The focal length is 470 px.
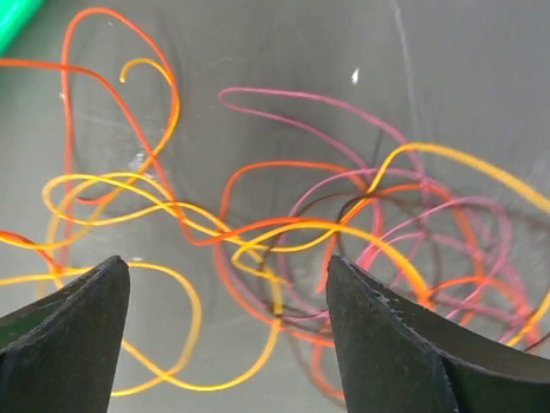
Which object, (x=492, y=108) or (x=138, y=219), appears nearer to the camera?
(x=492, y=108)

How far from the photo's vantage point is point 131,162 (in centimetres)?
26.3

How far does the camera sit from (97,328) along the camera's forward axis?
110mm

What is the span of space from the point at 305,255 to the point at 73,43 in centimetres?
17.9

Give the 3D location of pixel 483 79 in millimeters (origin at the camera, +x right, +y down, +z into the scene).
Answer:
(95, -58, 218)

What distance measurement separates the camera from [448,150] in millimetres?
226

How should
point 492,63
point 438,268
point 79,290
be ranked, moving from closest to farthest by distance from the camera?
1. point 79,290
2. point 492,63
3. point 438,268

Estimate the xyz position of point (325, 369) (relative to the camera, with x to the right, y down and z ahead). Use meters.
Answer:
(0.028, 0.090, 0.259)

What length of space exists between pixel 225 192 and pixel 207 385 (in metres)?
0.12

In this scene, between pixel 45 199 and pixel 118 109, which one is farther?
pixel 45 199

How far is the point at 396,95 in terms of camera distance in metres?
0.23

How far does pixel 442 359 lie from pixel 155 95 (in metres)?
0.22

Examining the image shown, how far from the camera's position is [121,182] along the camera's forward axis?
26.6cm

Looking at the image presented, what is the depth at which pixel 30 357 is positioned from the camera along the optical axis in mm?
74

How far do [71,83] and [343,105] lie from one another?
15.7 centimetres

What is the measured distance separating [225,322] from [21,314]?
18.4 centimetres

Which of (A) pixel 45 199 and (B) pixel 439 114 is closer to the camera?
(B) pixel 439 114

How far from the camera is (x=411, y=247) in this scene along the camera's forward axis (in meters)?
0.24

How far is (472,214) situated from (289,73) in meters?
0.11

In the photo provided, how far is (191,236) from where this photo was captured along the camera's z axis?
26.2cm

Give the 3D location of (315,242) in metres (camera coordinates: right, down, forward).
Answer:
(0.021, 0.019, 0.248)

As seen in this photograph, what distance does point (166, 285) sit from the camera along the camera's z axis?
0.27m

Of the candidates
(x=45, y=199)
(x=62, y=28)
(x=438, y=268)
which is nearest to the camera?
(x=438, y=268)
